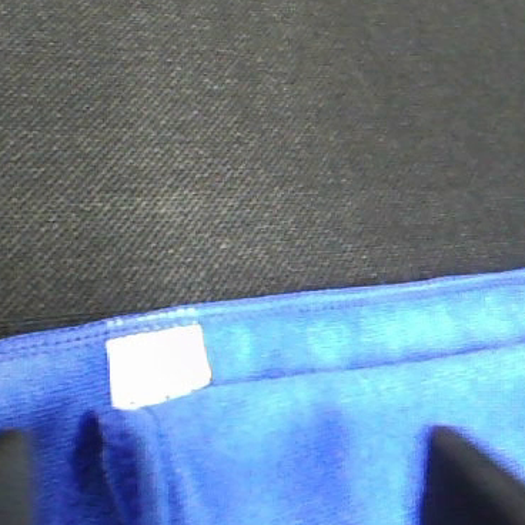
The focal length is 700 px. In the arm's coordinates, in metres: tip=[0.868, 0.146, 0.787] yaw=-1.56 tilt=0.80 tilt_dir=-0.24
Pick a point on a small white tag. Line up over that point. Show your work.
Small white tag: at (139, 365)
Going straight down, the gripper lands at: (169, 507)
Error right in the picture: about -0.009 m
Error up in the picture: about 0.031 m
Picture right, in the arm's axes = (cos(yaw), sin(yaw)) = (cos(-1.56), sin(-1.56)) = (0.011, -1.000)
Picture up, in the arm's axes = (-sin(yaw), cos(yaw)) = (1.000, 0.011)
Move = error right * picture right + error up * picture up = -0.009 * (0.011, -1.000) + 0.031 * (1.000, 0.011) = (0.031, 0.009) m
Target = tip + move = (0.868, 0.146) + (0.031, 0.009) = (0.899, 0.155) m
Length of the move = sqrt(0.031^2 + 0.009^2) = 0.032 m
Already lined up (within 0.02 m)? 0.032 >= 0.02, so no
